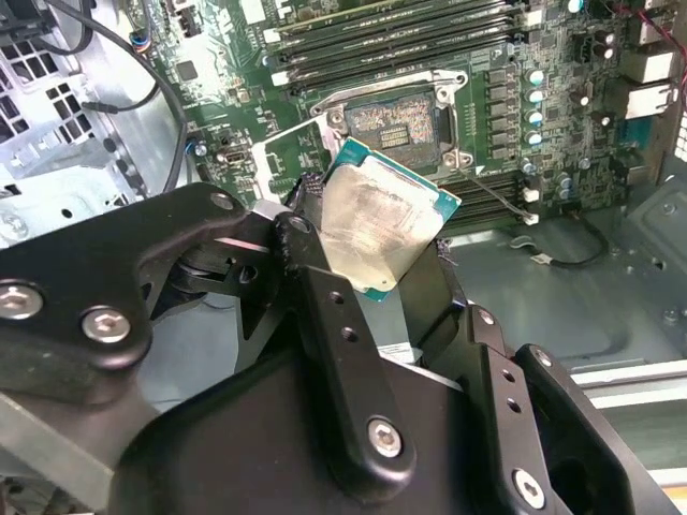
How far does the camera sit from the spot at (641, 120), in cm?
27 cm.
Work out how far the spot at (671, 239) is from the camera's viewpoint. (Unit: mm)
238 mm.
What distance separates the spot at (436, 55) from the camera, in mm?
259 mm.
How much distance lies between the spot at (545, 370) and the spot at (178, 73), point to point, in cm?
27 cm.
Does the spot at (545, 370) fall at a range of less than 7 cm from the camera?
No.
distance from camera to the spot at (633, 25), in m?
0.24 m.
